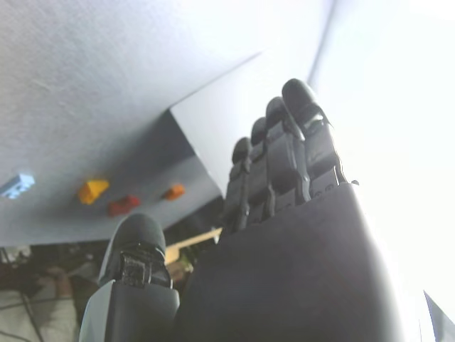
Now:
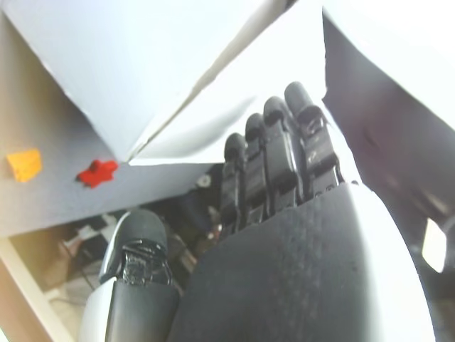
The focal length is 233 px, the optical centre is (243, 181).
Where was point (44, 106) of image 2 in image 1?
[137, 156]
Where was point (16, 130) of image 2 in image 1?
[109, 167]
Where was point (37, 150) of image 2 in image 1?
[107, 182]
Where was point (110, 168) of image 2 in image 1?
[133, 203]
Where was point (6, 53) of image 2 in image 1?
[149, 126]
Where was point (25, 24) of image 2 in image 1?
[186, 125]
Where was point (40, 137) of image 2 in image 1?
[116, 173]
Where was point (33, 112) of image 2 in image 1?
[128, 158]
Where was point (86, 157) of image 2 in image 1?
[124, 192]
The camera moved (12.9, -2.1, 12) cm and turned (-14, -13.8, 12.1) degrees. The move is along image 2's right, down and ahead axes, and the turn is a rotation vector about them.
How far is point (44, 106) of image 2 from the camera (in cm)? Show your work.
In image 1: (137, 156)
Lens distortion: small
With the camera's turn undone = (137, 156) rotated by (14, 13.8, -12.1) degrees = (187, 117)
Parallax in x = 187 - 44 = 143 px
Pixels from centre = 187 - 243 = -56 px
Depth = (focal length × move right - pixels from centre × move ahead) / parallax = (233 × 12.9 - (-56) × 12) / 143 = (3005.7 - (-672)) / 143 = 3677.7 / 143 = 25.7 cm
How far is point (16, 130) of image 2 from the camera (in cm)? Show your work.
In image 1: (109, 167)
Lens distortion: small
With the camera's turn undone = (109, 167) rotated by (14, 13.8, -12.1) degrees = (167, 134)
Parallax in x = 167 - 16 = 151 px
Pixels from centre = 167 - 243 = -76 px
Depth = (focal length × move right - pixels from centre × move ahead) / parallax = (233 × 12.9 - (-76) × 12) / 151 = (3005.7 - (-912)) / 151 = 3917.7 / 151 = 25.9 cm
